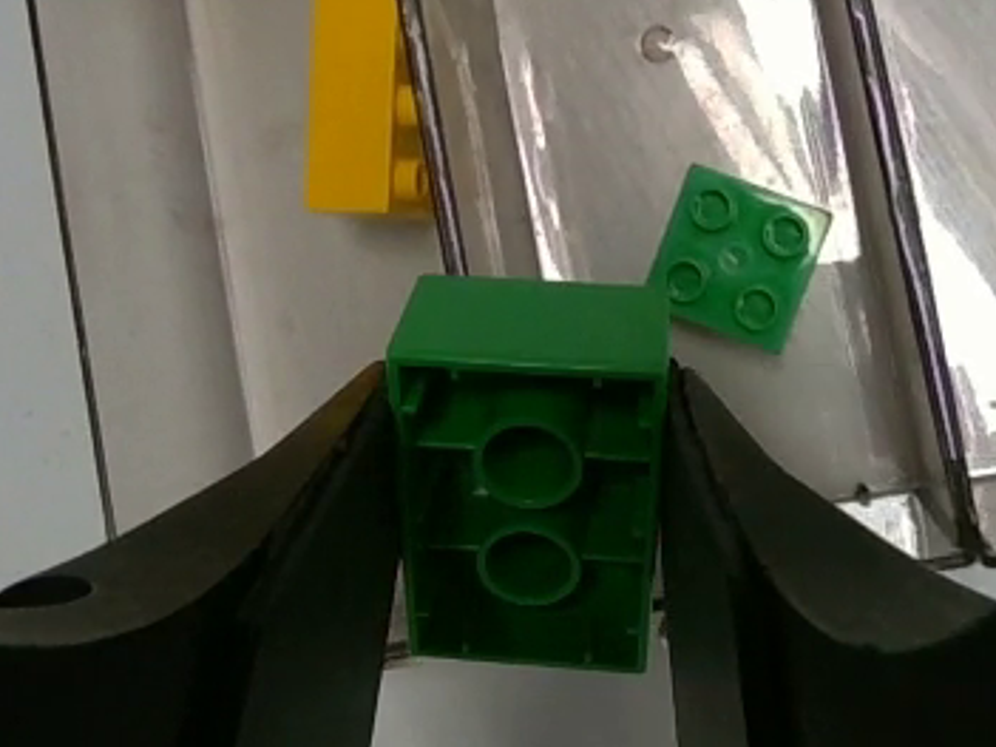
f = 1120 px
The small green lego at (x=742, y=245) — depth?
About 22.9 cm from the camera.
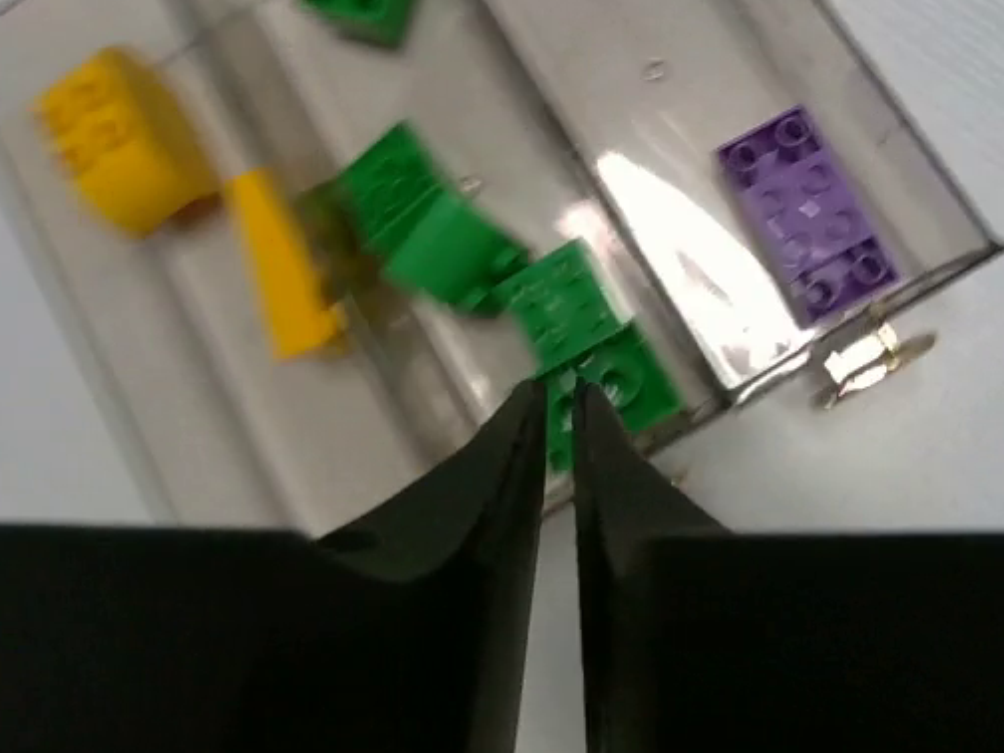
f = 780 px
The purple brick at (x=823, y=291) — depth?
About 24.0 cm from the camera.
